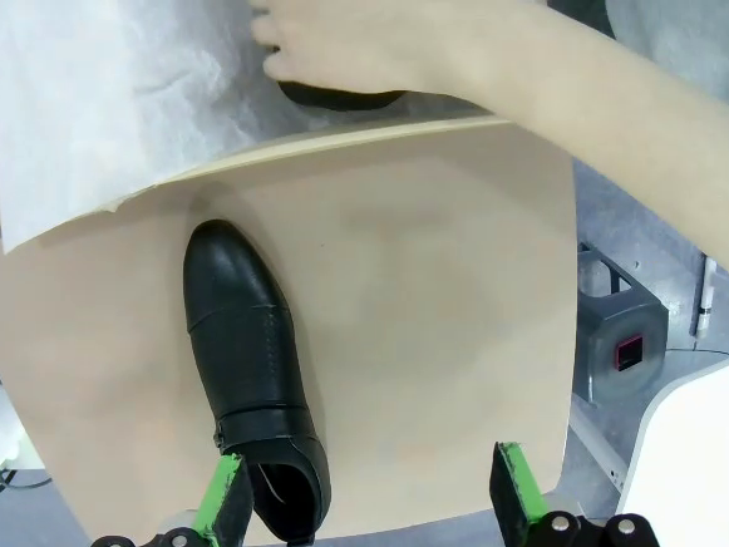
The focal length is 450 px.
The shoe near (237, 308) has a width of 7.5 cm.
